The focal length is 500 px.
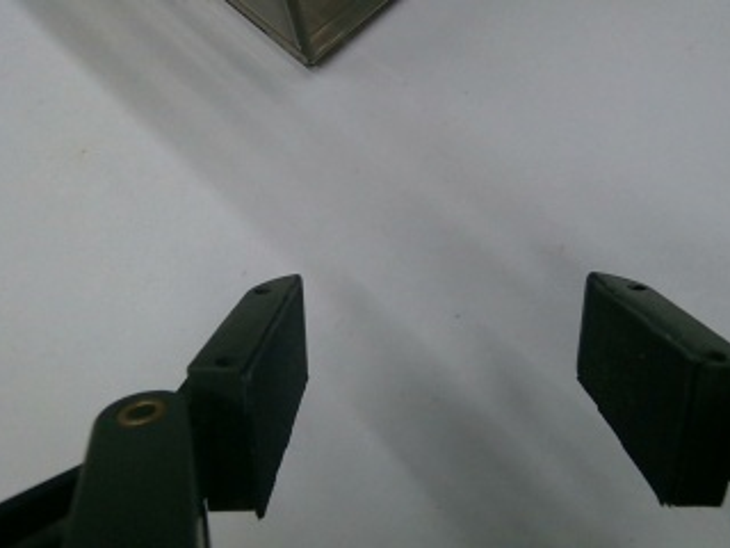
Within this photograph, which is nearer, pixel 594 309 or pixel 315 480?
pixel 594 309

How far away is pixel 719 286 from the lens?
0.128 m

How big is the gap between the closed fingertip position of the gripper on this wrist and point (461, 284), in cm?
2.7

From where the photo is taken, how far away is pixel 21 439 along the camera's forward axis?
13.4 cm

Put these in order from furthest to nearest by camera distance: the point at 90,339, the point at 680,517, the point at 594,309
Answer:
the point at 90,339 > the point at 680,517 > the point at 594,309

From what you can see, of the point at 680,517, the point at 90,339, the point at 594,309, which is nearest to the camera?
the point at 594,309

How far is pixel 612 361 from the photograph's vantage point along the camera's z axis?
8.3 cm

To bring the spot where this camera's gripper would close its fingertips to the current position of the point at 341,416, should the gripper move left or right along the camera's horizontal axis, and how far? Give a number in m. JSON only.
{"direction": "left", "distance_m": 0.023}

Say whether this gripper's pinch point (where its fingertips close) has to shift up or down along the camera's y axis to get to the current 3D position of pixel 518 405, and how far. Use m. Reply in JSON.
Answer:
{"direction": "down", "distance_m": 0.027}

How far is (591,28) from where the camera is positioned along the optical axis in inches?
6.12

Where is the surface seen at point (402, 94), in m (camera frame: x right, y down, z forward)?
(0.012, -0.057, 0.156)

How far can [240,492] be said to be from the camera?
69 millimetres

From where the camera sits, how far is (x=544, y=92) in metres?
0.150

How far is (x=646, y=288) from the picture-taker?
0.084 metres

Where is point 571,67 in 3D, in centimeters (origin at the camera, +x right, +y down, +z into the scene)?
(6.5, -6.5, 15.2)

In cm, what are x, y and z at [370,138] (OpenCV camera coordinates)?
(0.2, -4.2, 15.3)

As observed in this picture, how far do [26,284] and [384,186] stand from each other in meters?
0.107

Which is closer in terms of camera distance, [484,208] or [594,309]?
[594,309]

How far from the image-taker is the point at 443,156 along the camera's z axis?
0.148 metres

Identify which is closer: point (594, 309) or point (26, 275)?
point (594, 309)

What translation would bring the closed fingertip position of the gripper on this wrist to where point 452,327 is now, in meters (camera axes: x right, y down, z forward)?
(0.007, 0.008, 0.022)

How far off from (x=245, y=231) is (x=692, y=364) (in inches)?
4.67

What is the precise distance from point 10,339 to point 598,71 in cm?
19.0

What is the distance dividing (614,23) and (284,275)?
0.133 m

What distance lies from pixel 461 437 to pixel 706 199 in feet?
0.319

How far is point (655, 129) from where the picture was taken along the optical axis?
14.3 centimetres

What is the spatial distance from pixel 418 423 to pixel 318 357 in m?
0.032
